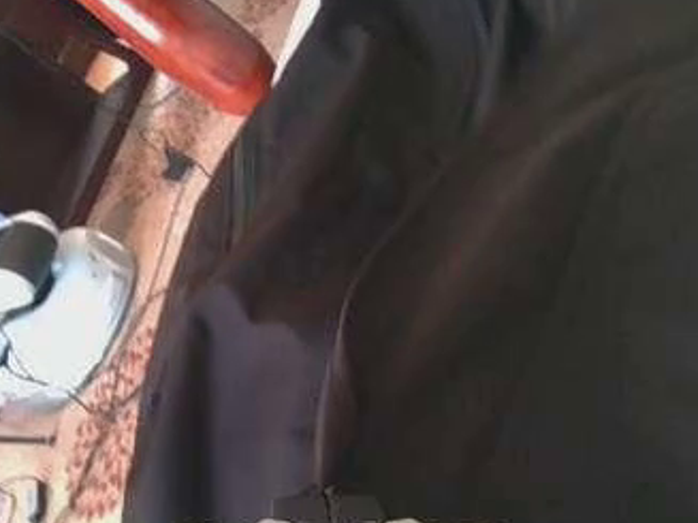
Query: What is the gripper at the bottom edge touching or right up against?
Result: Dark cloth
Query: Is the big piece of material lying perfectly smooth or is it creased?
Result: Creased, with loose folds
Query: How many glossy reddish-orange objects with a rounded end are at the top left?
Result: There is one.
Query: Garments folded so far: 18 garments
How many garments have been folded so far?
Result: So far, 18 garments have been folded.
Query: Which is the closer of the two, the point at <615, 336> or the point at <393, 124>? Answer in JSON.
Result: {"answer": "point at <615, 336>"}
